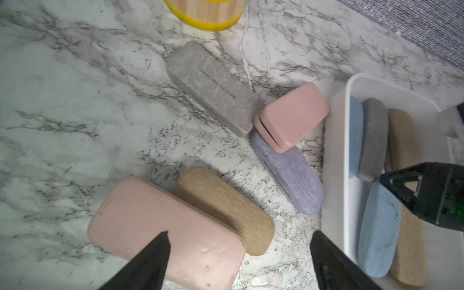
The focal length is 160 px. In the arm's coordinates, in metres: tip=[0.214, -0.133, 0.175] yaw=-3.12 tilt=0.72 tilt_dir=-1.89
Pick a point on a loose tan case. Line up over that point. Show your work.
Loose tan case: pixel (226, 208)
Going straight down, the gripper lands at: (209, 207)
Gap right in the image ≈ 0.022 m
Gap up in the image ≈ -0.001 m
Image right, in the arm's axes = (cos(yaw), sin(yaw)) = (cos(-3.12), sin(-3.12)) = (-1.000, -0.022)
Image up, in the arm's axes = (-sin(yaw), cos(yaw)) = (0.022, -1.000)
Move = gap right × image right + gap up × image up = 0.022 × (-1.000, -0.022) + (-0.001) × (0.022, -1.000) = (-0.022, 0.001) m
Target = tip + move = (0.214, -0.133) + (-0.022, 0.001) = (0.192, -0.132) m
Length of the move = √((-0.022)² + 0.001²) = 0.022 m
Lined up before the move (within 0.02 m)? 0.022 ≥ 0.02, so no
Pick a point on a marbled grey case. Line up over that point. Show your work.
Marbled grey case: pixel (213, 87)
Going straight down, the gripper lands at: (209, 207)
Gap right in the image ≈ 0.002 m
Gap up in the image ≈ 0.165 m
Image right, in the arm's axes = (cos(yaw), sin(yaw)) = (cos(-3.12), sin(-3.12)) = (-1.000, -0.022)
Image up, in the arm's axes = (-sin(yaw), cos(yaw)) = (0.022, -1.000)
Move = gap right × image right + gap up × image up = 0.002 × (-1.000, -0.022) + 0.165 × (0.022, -1.000) = (0.002, -0.165) m
Target = tip + move = (0.214, -0.133) + (0.002, -0.165) = (0.216, -0.298) m
Length of the move = √(0.002² + (-0.165)²) = 0.165 m
Lined up before the move (within 0.02 m)? 0.165 ≥ 0.02, so no
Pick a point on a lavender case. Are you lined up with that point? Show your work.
Lavender case: pixel (289, 176)
Going straight down, the gripper lands at: (209, 207)
Gap right in the image ≈ 0.119 m
Gap up in the image ≈ 0.039 m
Image right, in the arm's axes = (cos(yaw), sin(yaw)) = (cos(-3.12), sin(-3.12)) = (-1.000, -0.022)
Image up, in the arm's axes = (-sin(yaw), cos(yaw)) = (0.022, -1.000)
Move = gap right × image right + gap up × image up = 0.119 × (-1.000, -0.022) + 0.039 × (0.022, -1.000) = (-0.118, -0.042) m
Target = tip + move = (0.214, -0.133) + (-0.118, -0.042) = (0.096, -0.175) m
Length of the move = √((-0.118)² + (-0.042)²) = 0.125 m
Lined up (within 0.02 m)? 0.125 ≥ 0.02, so no
